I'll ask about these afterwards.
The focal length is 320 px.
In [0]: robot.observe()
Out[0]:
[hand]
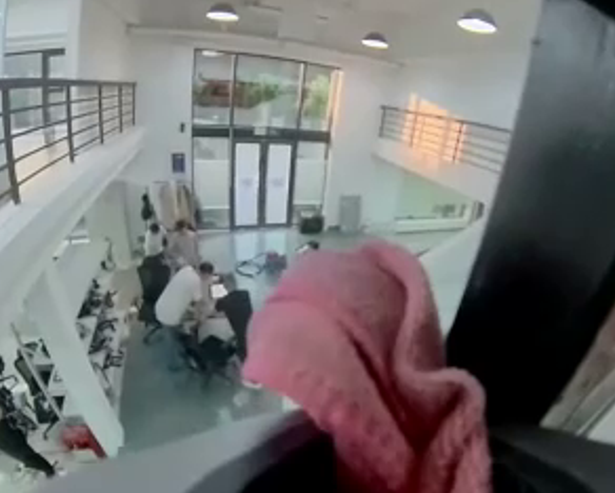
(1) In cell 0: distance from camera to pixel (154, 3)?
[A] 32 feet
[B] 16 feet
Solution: B
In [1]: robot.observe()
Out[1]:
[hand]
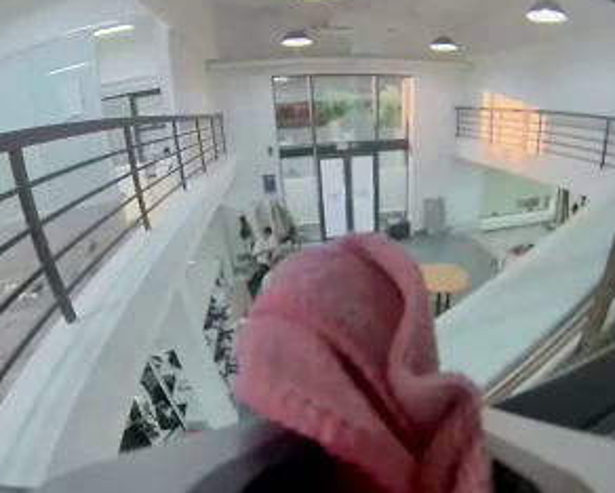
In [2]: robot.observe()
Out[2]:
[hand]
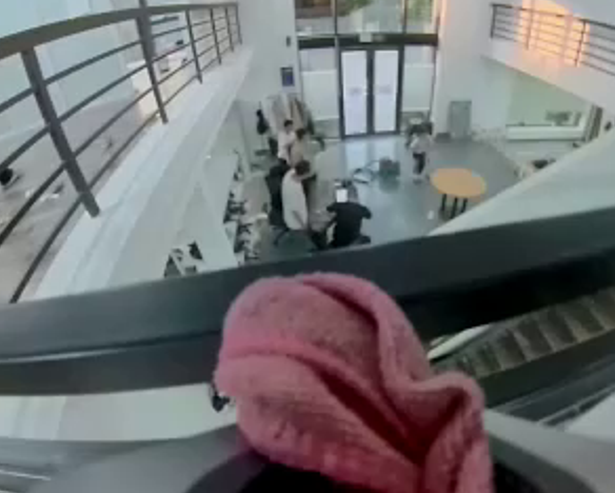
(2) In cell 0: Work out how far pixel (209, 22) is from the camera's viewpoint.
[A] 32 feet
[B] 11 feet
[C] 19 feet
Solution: C
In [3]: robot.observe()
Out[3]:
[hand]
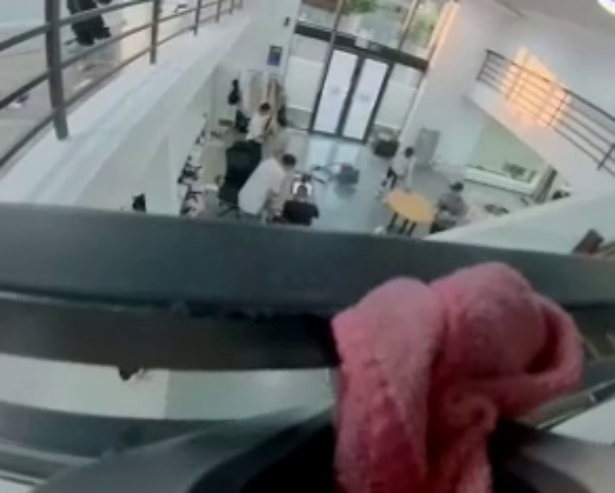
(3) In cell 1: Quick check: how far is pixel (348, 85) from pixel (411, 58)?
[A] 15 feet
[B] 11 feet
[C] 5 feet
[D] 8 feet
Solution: C
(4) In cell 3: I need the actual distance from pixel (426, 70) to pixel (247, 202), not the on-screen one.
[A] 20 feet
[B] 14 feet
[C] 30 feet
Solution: A
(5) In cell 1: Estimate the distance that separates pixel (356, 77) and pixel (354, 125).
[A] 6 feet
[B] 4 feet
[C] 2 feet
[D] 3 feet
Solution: B
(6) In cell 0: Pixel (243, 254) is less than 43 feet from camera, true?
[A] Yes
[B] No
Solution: A
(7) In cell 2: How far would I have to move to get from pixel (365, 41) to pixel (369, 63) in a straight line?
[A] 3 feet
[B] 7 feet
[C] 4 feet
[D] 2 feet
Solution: D
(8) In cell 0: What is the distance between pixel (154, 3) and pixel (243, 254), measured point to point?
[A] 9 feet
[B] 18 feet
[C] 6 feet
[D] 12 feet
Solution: B
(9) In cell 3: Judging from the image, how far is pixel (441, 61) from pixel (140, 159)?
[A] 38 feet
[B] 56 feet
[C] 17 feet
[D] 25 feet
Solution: D
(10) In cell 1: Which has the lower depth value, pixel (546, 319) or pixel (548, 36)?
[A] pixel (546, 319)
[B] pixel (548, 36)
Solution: A
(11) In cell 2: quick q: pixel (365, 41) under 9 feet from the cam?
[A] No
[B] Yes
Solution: A
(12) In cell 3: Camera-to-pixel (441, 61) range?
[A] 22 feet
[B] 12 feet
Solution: A
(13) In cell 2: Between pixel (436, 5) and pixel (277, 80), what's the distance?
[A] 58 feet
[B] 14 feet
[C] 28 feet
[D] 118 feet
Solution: B
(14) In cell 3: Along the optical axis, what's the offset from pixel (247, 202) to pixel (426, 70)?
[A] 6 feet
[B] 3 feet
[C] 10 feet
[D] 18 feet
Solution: C
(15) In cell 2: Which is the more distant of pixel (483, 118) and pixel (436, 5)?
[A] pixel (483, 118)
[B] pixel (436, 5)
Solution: A
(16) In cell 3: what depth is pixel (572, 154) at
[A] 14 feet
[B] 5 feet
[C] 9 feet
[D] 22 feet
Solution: A
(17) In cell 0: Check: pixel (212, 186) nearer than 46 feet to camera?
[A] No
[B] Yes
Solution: B
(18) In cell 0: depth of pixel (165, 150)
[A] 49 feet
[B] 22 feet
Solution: B
